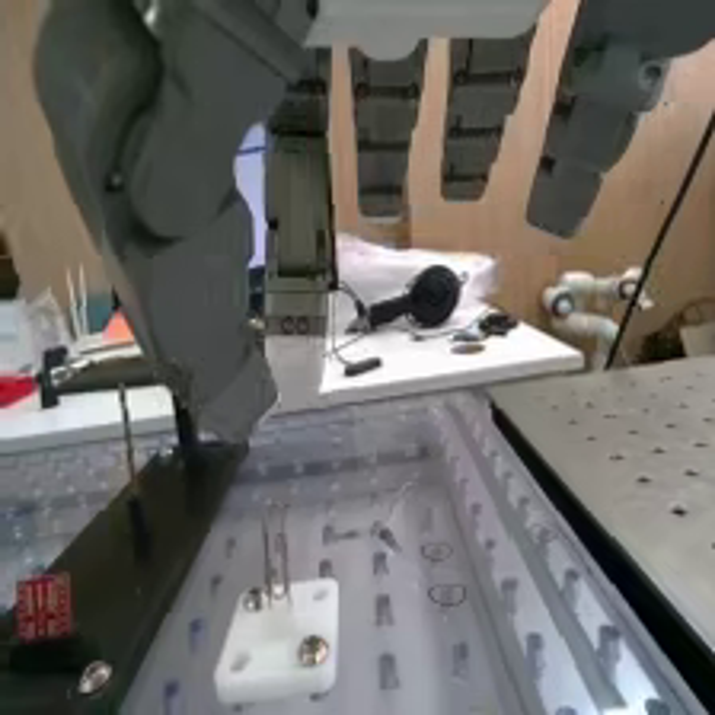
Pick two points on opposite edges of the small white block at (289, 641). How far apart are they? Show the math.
Actual span ≈ 4.1 cm
Edge pixels: (225, 641), (336, 641)
Span in the image = 336 - 225 = 111 px
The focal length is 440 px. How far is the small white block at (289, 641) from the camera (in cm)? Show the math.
Distance from the camera = focal length * actual span / span in the image = 440 * 4.1 / 111 = 16.3 cm
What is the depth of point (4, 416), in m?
0.77
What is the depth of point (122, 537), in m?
0.23
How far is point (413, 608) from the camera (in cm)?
17.1
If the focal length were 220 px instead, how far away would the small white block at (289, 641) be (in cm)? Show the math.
Distance from the camera = focal length * actual span / span in the image = 220 * 4.1 / 111 = 8.1 cm
